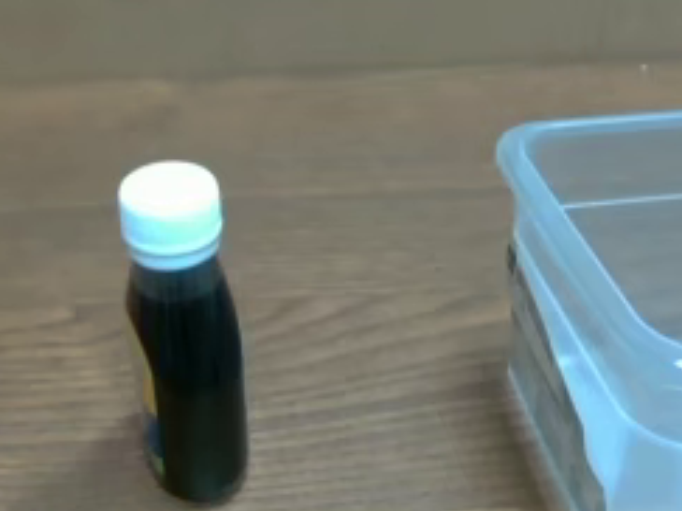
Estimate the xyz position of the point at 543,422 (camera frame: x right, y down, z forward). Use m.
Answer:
(0.069, 0.058, 0.330)

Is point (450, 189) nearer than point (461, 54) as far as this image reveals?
Yes

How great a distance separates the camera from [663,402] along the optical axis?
233 mm

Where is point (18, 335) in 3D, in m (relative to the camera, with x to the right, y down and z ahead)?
(-0.138, 0.034, 0.379)

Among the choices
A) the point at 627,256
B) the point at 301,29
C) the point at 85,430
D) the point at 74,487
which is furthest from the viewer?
the point at 301,29

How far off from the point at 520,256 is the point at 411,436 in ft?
0.272

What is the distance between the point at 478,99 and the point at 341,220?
0.164m

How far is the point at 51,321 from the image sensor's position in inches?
15.30

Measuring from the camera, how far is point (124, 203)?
25.9cm

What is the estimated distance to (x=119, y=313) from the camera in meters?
0.393

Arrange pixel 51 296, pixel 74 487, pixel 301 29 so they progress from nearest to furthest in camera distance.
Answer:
pixel 74 487 < pixel 51 296 < pixel 301 29

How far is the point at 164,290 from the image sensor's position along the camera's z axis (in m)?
0.265

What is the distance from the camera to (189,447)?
29.4 cm

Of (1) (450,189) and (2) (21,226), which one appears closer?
(2) (21,226)

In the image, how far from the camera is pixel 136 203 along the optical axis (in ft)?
0.846

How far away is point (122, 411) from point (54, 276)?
9.8 centimetres

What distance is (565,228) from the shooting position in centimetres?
26.8

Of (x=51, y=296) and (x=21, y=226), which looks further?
(x=21, y=226)

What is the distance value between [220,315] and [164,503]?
0.077 m

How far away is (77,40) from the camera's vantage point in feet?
1.910

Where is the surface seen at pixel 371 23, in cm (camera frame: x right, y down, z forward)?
(1.9, -15.3, 59.7)

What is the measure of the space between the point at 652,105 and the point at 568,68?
0.067 metres

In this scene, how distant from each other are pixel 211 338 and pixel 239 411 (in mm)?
36
